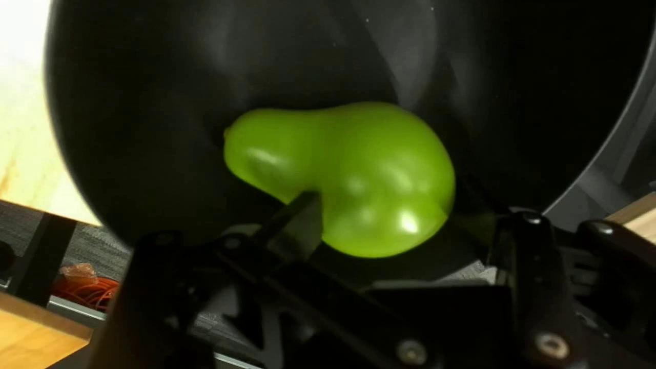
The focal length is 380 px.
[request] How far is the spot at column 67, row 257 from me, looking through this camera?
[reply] 133.0 centimetres
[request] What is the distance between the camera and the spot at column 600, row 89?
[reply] 12.4 centimetres
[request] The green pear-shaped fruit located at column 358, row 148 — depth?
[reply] 13.7 centimetres
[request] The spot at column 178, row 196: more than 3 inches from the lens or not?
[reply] Yes
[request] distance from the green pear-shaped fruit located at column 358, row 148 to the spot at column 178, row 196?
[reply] 7.2 centimetres
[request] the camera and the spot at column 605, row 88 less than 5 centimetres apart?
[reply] No
